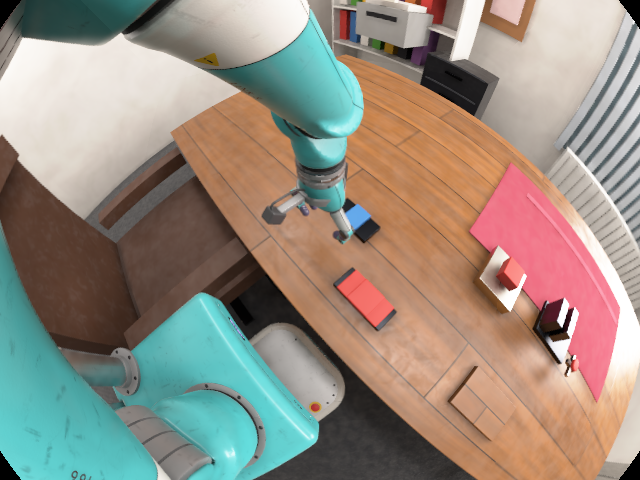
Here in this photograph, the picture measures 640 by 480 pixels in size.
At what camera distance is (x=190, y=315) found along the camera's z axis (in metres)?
0.31

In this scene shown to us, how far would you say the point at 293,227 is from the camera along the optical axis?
0.48 metres

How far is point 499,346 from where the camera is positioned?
347mm

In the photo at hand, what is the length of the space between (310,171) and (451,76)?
5.598 feet

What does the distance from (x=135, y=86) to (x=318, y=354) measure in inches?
90.70

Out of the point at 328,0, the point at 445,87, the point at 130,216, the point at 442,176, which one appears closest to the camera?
the point at 442,176

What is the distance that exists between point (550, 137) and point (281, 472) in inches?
124.58

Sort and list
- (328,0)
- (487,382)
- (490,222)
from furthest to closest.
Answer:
(328,0)
(490,222)
(487,382)

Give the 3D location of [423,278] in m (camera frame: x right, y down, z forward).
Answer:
(0.206, 0.077, 0.424)

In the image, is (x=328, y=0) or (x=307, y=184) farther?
(x=328, y=0)

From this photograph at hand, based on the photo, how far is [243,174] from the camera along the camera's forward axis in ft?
1.83

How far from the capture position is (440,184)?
0.53m

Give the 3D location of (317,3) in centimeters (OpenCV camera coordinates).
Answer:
(-2.7, -253.4, 154.3)

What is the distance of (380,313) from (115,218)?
3.206ft

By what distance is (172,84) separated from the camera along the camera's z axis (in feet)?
4.61

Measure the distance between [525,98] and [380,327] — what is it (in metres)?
2.40

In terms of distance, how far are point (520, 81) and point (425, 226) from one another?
215.8 cm

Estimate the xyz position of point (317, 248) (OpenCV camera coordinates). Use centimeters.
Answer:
(-0.5, 1.7, 46.1)

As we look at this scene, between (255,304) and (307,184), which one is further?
(255,304)

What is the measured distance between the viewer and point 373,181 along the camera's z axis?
533 mm

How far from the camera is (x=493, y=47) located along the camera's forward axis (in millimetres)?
1104

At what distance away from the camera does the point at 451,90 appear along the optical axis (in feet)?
4.08
